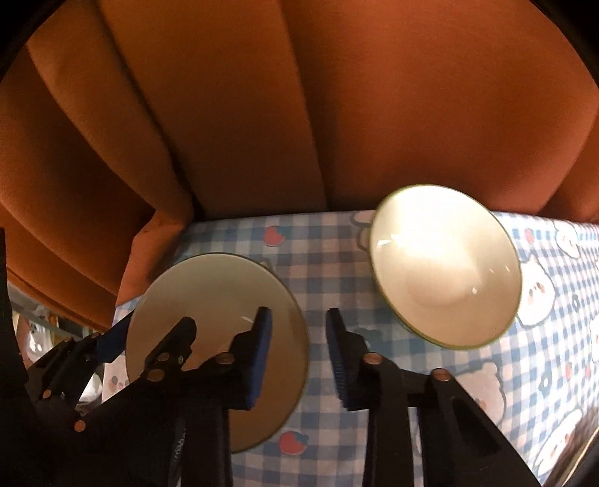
Is point <286, 159> or the orange curtain at <300, 112> the nearer one? Answer: the orange curtain at <300, 112>
Is point <379, 407> or point <147, 266> the nearer one? Answer: point <379, 407>
From where this photo was taken, how far away is point <205, 125>? (in cm) A rough figure will do. Answer: 12 centimetres
Give the 3D distance separating the orange curtain at <300, 112> and point <147, 266>. (in cm) A rough figure will do. Answer: 19 centimetres
dist point <379, 407> to point <460, 372>? (in cm) A rough figure will do. Answer: 15 centimetres
Range to point <460, 372>? (in cm) A rough figure will do. Answer: 14 centimetres
distance camera point <331, 446>
(in cm) A rough figure will do. Answer: 13 centimetres
